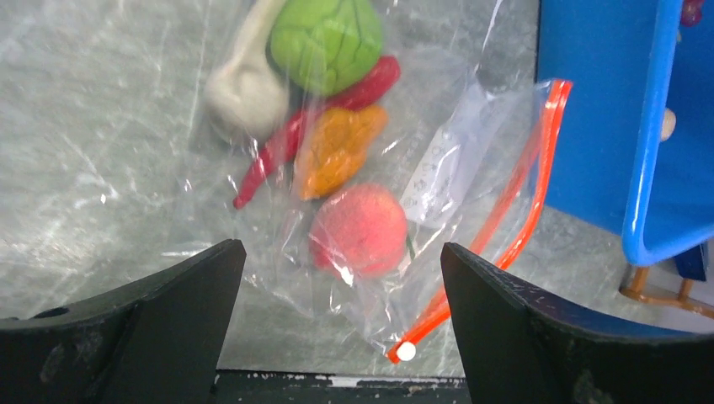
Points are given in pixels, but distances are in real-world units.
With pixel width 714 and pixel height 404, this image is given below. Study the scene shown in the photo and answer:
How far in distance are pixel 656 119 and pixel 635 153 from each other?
0.094ft

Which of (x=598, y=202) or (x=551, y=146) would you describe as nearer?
(x=551, y=146)

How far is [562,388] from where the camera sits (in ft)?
0.209

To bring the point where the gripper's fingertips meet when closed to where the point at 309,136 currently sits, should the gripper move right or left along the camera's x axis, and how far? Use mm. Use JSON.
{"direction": "left", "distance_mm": 26}

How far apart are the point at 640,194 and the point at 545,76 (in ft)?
0.486

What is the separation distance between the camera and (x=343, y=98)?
0.833 ft

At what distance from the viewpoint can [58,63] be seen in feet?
0.667

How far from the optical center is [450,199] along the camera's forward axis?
35.4cm

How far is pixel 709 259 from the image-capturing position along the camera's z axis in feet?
1.822

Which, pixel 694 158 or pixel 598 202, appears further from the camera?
pixel 694 158

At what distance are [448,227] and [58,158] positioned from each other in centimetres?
31.0

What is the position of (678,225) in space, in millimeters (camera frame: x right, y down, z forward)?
(312, 21, 348)

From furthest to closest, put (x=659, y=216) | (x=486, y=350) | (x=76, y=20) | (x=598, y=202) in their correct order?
(x=659, y=216) → (x=598, y=202) → (x=76, y=20) → (x=486, y=350)

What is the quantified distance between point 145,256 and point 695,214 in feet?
1.699

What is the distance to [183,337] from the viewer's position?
9.9 centimetres

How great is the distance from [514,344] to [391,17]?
0.274 m

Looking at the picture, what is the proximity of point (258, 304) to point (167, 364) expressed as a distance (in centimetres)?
20.6

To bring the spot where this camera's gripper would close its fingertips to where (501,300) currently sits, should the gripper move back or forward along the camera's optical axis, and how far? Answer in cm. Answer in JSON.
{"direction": "back", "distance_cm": 6.1}

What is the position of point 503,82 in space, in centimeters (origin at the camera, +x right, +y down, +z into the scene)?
(14.5, -11.9, 35.6)

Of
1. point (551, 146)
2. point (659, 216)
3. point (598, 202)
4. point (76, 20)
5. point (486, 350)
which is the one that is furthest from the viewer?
point (659, 216)

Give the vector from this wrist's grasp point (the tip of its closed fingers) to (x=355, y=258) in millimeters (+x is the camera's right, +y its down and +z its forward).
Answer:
(6, 20, 99)

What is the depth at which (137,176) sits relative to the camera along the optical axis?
0.233 m

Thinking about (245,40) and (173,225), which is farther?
(173,225)

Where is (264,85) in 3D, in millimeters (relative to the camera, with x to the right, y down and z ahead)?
(-60, -79, 240)

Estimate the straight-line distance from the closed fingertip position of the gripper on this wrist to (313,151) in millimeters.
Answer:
118

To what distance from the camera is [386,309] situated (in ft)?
1.118

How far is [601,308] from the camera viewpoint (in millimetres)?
541
